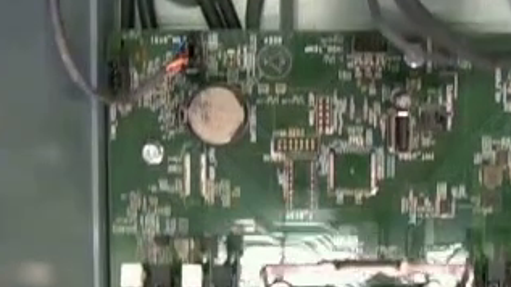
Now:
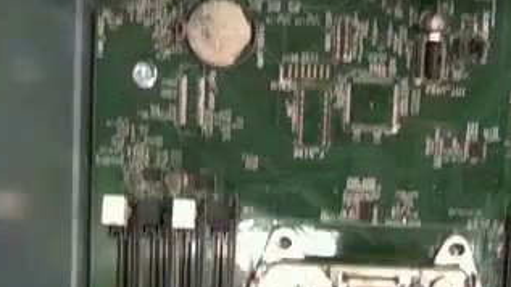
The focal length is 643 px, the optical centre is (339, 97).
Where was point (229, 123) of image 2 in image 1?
[228, 192]
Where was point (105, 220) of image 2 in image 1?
[123, 284]
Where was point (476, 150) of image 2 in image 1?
[446, 207]
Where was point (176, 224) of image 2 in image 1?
[185, 286]
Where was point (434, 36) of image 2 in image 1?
[402, 112]
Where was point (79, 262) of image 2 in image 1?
out of view
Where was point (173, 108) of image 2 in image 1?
[178, 182]
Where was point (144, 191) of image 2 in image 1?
[156, 254]
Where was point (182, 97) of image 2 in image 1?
[187, 171]
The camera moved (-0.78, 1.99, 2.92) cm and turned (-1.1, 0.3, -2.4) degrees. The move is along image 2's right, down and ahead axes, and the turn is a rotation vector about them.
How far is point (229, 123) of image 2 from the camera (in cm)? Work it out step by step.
Match in image 1: (228, 192)
Lens distortion: small
Corrected for the turn = (228, 192) rotated by (1.1, -0.3, 2.4) degrees = (221, 175)
Parallax in y = 175 − 123 = 52 px
Pixels from centre = 175 − 97 = 78 px
Depth = (focal length × move down − pixels from centre × move ahead) ÷ parallax = (643 × 1.99 − 78 × 2.92) ÷ 52 = (1279.57 − 227.76) ÷ 52 = 1051.81 ÷ 52 = 20.2 cm
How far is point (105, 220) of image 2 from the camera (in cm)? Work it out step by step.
Match in image 1: (123, 284)
Lens distortion: small
Corrected for the turn = (123, 284) rotated by (1.1, -0.3, 2.4) degrees = (113, 262)
Parallax in y = 262 − 220 = 42 px
Pixels from centre = 262 − 97 = 165 px
Depth = (focal length × move down − pixels from centre × move ahead) ÷ parallax = (643 × 1.99 − 165 × 2.92) ÷ 42 = (1279.57 − 481.8) ÷ 42 = 797.77 ÷ 42 = 19.0 cm
